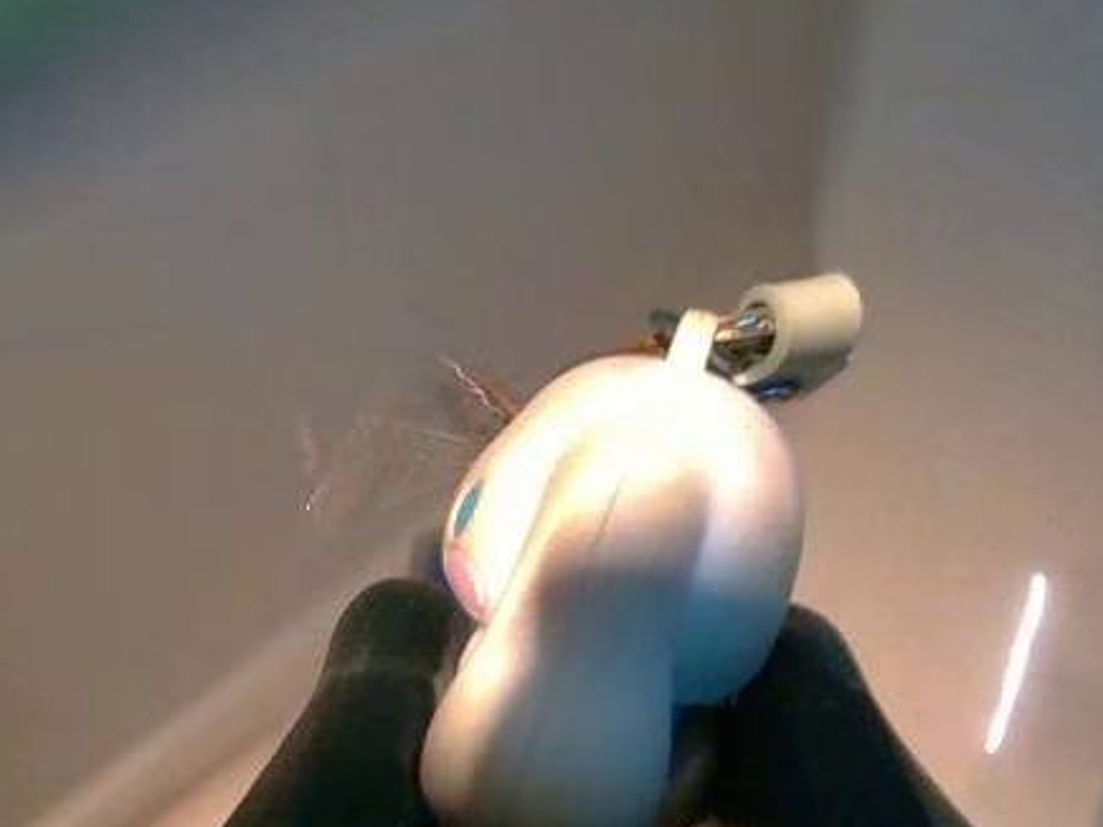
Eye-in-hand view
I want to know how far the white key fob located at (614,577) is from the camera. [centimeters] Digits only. 7
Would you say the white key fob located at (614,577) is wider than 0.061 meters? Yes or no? No
